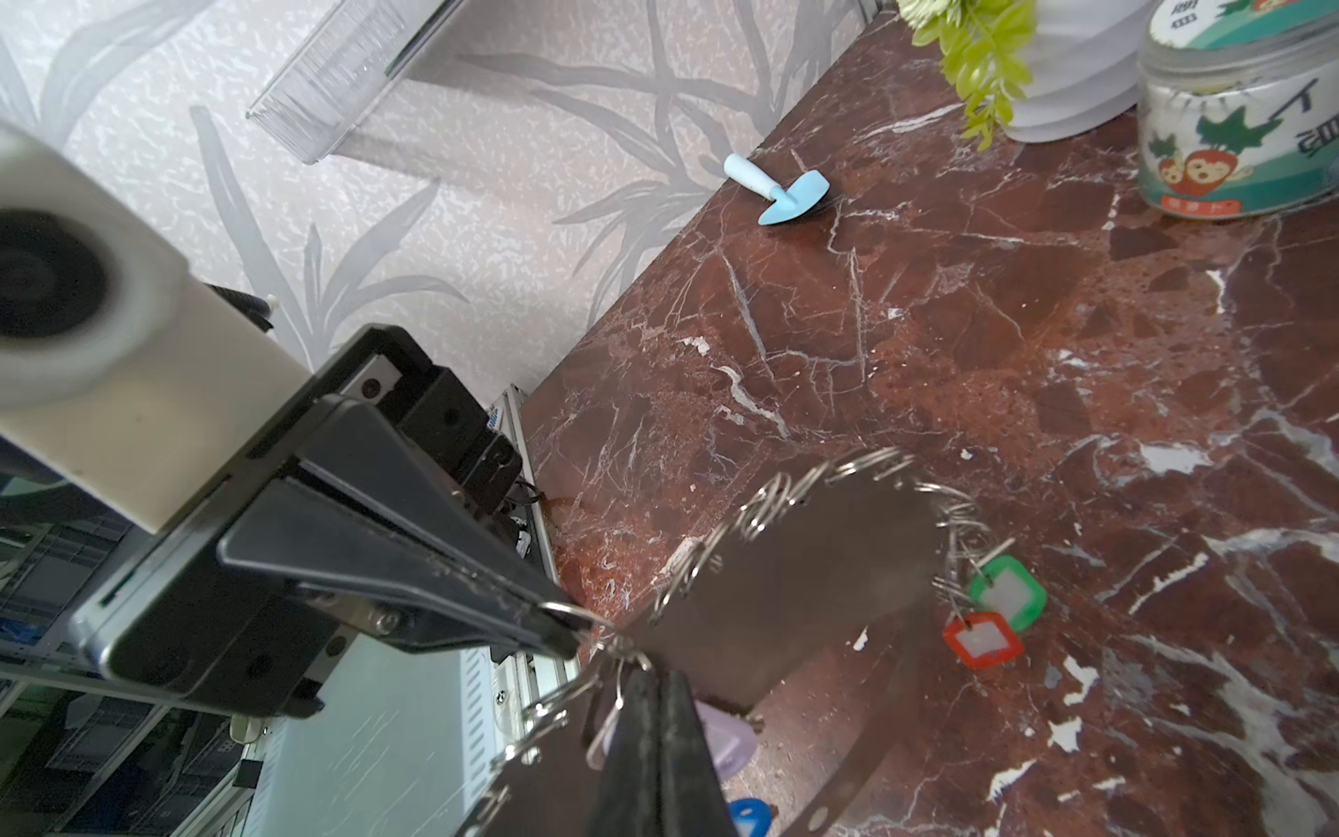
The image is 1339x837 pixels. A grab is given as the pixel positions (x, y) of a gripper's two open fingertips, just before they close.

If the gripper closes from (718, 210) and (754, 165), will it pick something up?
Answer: No

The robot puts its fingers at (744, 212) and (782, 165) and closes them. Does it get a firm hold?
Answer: Yes

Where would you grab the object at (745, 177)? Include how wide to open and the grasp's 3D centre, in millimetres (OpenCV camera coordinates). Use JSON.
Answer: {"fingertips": [[754, 213], [787, 173]], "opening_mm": 57, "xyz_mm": [136, -245, 537]}

